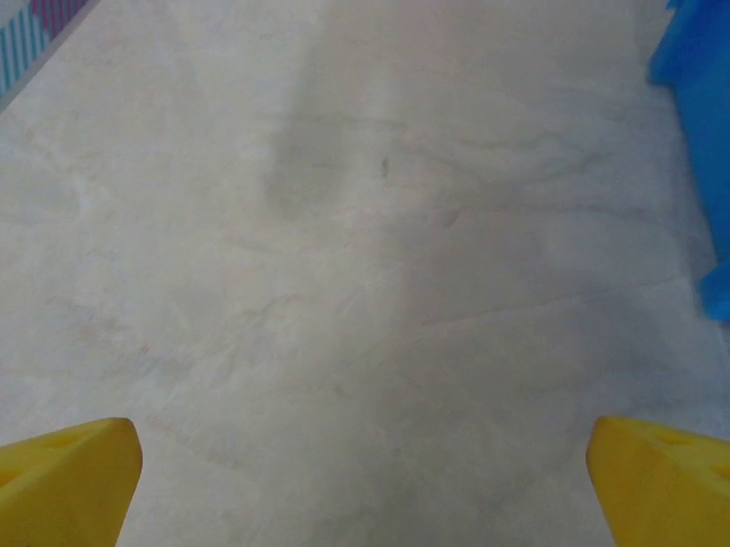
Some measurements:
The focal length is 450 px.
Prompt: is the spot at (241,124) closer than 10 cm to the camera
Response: no

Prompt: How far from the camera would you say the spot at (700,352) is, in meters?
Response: Depth: 0.156 m.

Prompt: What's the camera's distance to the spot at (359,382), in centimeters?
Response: It's about 15.8 cm away.

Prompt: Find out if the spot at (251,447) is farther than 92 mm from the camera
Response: yes

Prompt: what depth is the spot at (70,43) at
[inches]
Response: The depth is 11.3 in.

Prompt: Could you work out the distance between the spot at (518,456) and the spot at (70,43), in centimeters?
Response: Estimated: 34.8 cm.

